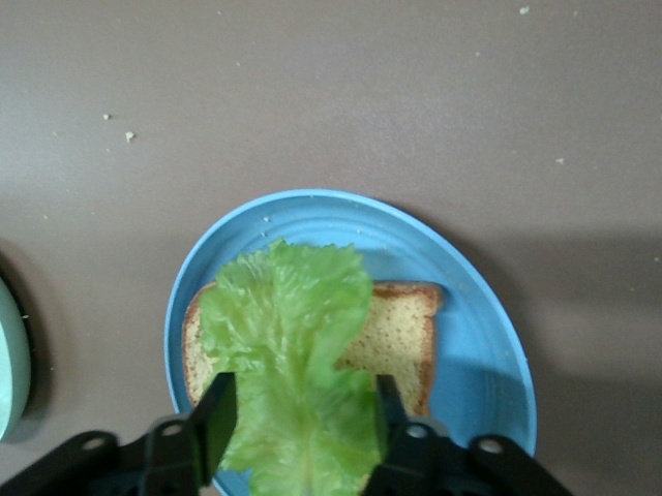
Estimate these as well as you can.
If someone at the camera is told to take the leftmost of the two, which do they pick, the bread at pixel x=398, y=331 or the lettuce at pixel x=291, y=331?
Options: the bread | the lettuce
the lettuce
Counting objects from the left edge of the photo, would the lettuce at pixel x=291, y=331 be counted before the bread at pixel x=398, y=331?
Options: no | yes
yes
